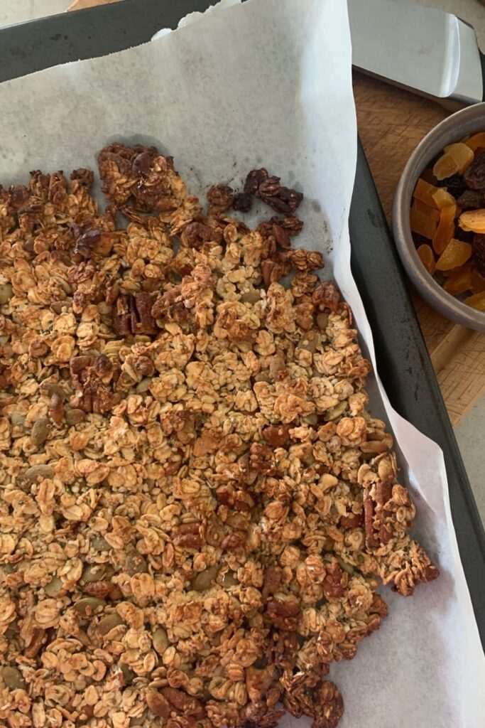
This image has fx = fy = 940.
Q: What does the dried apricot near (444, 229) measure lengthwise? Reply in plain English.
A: I'd say 2.6 cm.
